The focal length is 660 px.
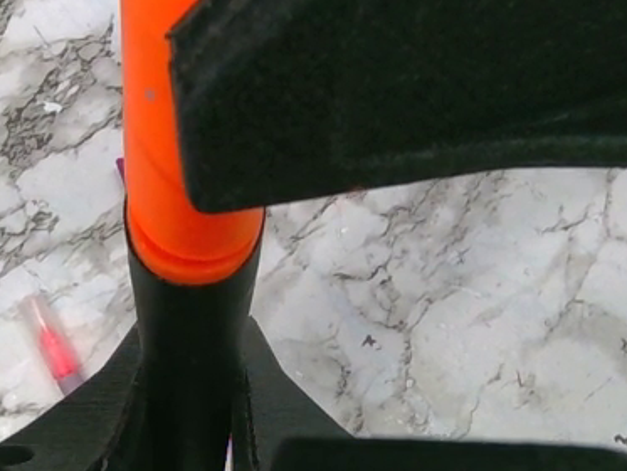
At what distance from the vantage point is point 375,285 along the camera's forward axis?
333 mm

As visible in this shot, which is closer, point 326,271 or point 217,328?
point 217,328

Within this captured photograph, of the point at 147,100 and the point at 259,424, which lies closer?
the point at 147,100

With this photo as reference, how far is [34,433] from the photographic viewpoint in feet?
0.262

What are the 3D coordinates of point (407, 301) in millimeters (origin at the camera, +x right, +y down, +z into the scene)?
(46, 33, 335)

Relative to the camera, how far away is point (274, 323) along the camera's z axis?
319mm

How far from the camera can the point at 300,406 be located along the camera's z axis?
93 mm

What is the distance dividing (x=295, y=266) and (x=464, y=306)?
3.46 inches

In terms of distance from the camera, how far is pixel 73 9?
0.328 metres

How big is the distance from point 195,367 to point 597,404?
304mm

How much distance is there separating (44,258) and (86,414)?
0.777 ft

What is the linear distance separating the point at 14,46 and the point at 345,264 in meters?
0.200

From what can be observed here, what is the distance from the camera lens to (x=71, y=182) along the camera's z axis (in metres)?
0.311

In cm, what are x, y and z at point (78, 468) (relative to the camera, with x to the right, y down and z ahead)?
(-2.4, 2.4, 6.4)

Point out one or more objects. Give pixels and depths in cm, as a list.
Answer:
- bright orange cap [153, 121]: 6.2 cm
- short black marker [192, 357]: 9.1 cm

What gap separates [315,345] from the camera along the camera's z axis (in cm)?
32.1

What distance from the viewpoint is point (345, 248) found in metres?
0.333

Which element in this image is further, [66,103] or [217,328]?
[66,103]
